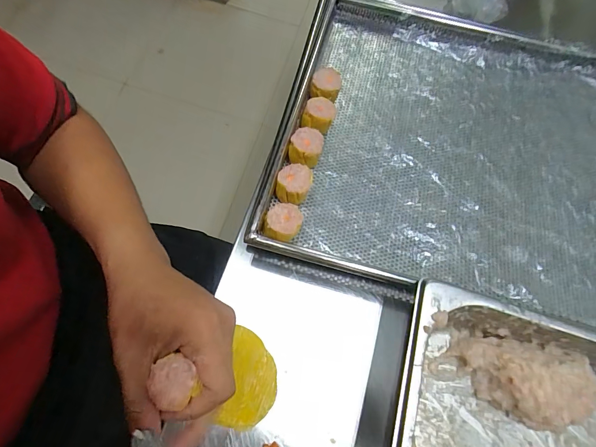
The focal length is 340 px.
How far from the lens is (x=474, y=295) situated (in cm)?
32.8

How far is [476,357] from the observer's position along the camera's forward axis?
34.9 centimetres

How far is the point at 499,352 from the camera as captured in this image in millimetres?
342

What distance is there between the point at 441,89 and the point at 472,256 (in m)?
0.24

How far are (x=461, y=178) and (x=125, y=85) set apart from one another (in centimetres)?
139.7

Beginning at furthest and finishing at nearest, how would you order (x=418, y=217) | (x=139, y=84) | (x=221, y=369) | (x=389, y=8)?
(x=139, y=84) > (x=389, y=8) > (x=418, y=217) > (x=221, y=369)

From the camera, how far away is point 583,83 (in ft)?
1.67

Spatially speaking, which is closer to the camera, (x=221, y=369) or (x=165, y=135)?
(x=221, y=369)

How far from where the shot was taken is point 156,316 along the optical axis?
0.717 feet

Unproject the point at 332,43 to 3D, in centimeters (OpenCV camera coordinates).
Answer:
(5.0, -26.3, 50.6)

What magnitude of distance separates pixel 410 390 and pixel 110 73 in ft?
5.14

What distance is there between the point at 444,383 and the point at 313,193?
0.785 ft

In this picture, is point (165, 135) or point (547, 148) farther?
point (165, 135)

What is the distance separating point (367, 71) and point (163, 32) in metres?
1.38

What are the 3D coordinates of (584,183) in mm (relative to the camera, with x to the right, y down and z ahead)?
(354, -49, 444)

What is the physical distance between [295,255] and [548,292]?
0.894 feet

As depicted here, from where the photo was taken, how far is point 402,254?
0.37 m

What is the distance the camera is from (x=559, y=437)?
0.35 m

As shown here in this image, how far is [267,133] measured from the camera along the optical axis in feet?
4.62

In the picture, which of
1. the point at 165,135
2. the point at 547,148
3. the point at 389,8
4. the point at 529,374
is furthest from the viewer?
the point at 165,135

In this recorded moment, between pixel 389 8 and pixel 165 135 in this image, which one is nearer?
pixel 389 8

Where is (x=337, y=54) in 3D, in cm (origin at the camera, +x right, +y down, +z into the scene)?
(5.5, -24.3, 49.8)

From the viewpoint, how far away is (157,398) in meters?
0.20
